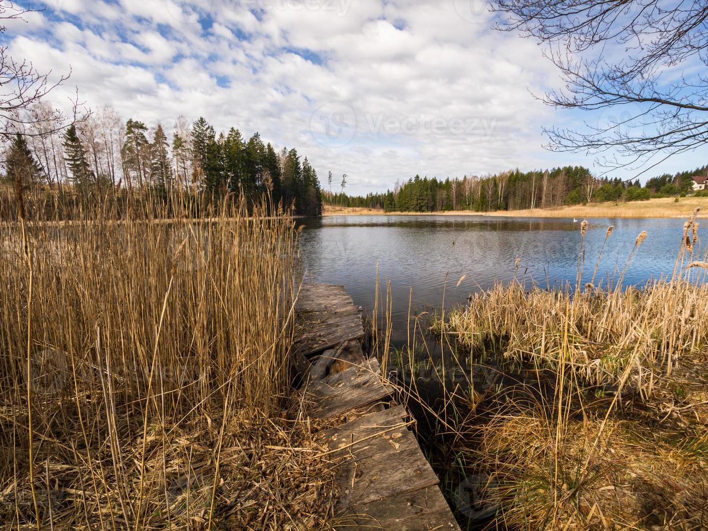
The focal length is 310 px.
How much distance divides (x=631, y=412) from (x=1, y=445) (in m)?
5.74

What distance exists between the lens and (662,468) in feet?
7.91

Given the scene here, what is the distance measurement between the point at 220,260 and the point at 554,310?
522 cm

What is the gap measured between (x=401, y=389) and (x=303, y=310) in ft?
9.61

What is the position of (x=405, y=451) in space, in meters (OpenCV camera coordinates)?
(0.43, 1.51, 2.51)

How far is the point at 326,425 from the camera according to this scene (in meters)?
2.96

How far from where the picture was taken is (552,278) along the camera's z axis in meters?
10.4

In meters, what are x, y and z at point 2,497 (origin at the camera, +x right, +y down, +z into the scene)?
(-2.01, 1.33, 1.90)

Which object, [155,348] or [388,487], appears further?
[388,487]

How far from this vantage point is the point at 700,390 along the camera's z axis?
343cm

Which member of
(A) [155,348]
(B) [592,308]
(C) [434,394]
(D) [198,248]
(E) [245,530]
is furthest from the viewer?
(B) [592,308]

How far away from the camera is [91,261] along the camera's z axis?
2.90 meters

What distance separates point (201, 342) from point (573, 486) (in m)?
3.01

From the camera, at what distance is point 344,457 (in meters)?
2.50

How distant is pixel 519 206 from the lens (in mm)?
65196

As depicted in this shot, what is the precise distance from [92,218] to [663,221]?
45588mm

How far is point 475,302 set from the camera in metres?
6.42

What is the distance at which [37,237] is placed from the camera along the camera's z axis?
9.75 ft

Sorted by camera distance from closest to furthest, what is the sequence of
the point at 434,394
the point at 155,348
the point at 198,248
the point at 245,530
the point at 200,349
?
1. the point at 155,348
2. the point at 245,530
3. the point at 200,349
4. the point at 198,248
5. the point at 434,394

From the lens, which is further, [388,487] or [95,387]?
[95,387]

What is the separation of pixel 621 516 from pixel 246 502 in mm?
2584

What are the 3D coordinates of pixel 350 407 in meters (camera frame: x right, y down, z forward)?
(-0.03, 1.44, 3.16)

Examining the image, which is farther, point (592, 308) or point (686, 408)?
point (592, 308)
